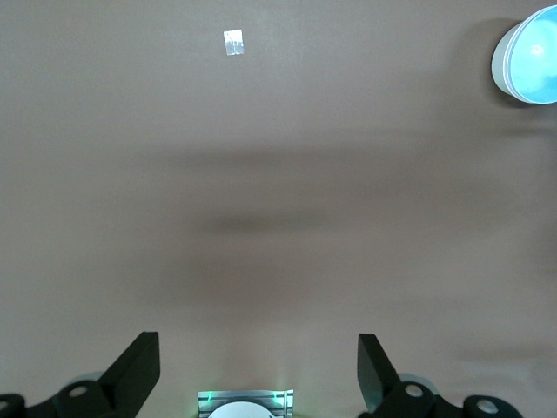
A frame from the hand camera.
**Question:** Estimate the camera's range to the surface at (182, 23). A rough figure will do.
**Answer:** 18 inches

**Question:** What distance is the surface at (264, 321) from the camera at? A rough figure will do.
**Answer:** 24 inches

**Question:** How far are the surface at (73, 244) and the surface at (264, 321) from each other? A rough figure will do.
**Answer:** 14 inches

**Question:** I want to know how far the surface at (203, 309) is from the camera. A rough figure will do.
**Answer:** 23 inches

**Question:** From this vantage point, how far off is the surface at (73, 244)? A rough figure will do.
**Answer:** 21 inches

